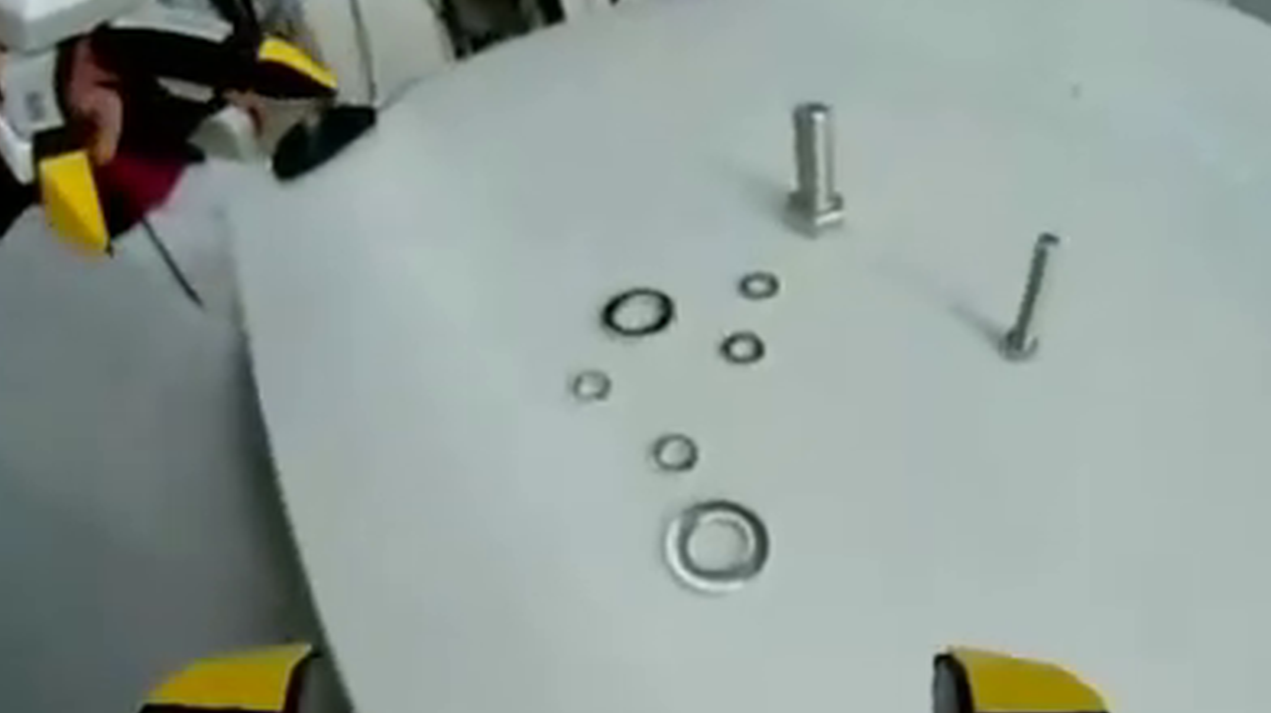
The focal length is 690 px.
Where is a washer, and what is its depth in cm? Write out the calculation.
Position in the image: (714, 542)
Edges: (663, 546), (766, 546)
Apparent size = 766 − 663 = 103 px
Actual size ≈ 3.6 cm
Distance from the camera = focal length × actual size / apparent size = 690 × 3.6 / 103 = 24.1 cm
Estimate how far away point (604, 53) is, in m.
0.587
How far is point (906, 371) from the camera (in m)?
0.263
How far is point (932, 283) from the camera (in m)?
0.295
